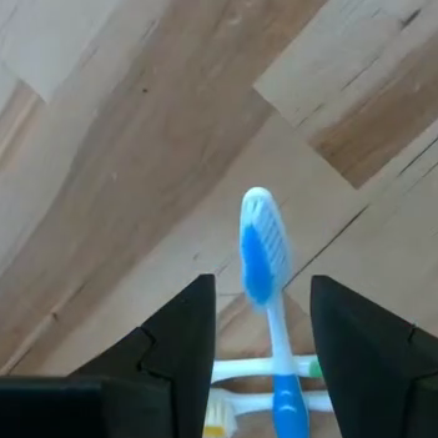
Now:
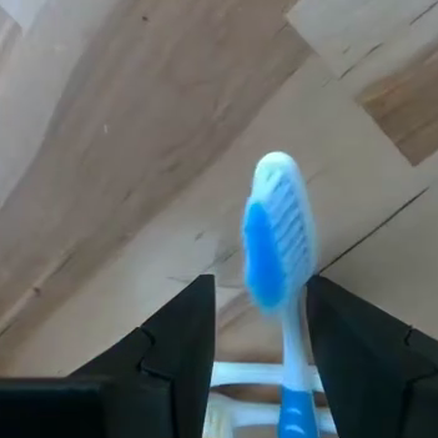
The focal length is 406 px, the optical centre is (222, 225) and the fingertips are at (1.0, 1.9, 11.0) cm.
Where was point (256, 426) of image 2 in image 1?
[254, 412]
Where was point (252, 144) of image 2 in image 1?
[235, 182]
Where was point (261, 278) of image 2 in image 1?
[255, 280]
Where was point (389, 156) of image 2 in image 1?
[337, 184]
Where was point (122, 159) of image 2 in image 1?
[129, 199]
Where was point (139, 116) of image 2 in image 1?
[142, 165]
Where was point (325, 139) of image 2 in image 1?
[289, 173]
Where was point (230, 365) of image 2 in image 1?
[230, 358]
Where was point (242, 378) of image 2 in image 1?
[240, 372]
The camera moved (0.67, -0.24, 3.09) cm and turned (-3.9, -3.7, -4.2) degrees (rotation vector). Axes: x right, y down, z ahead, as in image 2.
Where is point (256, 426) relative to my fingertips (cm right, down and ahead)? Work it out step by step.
In image 1: (254, 412)
Lens distortion: small
Without the rotation = (254, 412) rotated by (3.9, 3.7, 4.2) degrees = (267, 383)
Shift in y = 383 - 426 = -43 px
Pixels from centre = 383 - 225 = 158 px
Depth = (focal length * move down - pixels from centre * move ahead) / shift = (406 * (-0.24) - 158 * 3.09) / (-43) = (-97.44 - 488.22) / (-43) = -585.66 / (-43) = 13.6 cm
Right of the camera = (x - centre x) * depth / focal length = (256 - 222) * 13.6 / 406 = 1.1 cm
Down from the camera = (y - centre y) * depth / focal length = (426 - 225) * 13.6 / 406 = 6.7 cm
From the fingertips = (right, down, depth) - fingertips = (1.1, 6.7, 13.6) - (1.0, 1.9, 11.0) = (0.1, 4.8, 2.6) cm
Between the fingers? no
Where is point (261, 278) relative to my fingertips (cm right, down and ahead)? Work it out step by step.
In image 1: (255, 280)
Lens distortion: small
Without the rotation = (255, 280) rotated by (3.9, 3.7, 4.2) degrees = (278, 256)
Shift in y = 256 - 278 = -22 px
Pixels from centre = 256 - 225 = 31 px
Depth = (focal length * move down - pixels from centre * move ahead) / shift = (406 * (-0.24) - 31 * 3.09) / (-22) = (-97.44 - 95.79) / (-22) = -193.23 / (-22) = 8.8 cm
Right of the camera = (x - centre x) * depth / focal length = (261 - 222) * 8.8 / 406 = 0.8 cm
Down from the camera = (y - centre y) * depth / focal length = (278 - 225) * 8.8 / 406 = 1.1 cm
From the fingertips = (right, down, depth) - fingertips = (0.8, 1.1, 8.8) - (1.0, 1.9, 11.0) = (-0.2, -0.8, -2.2) cm
Between the fingers? maybe
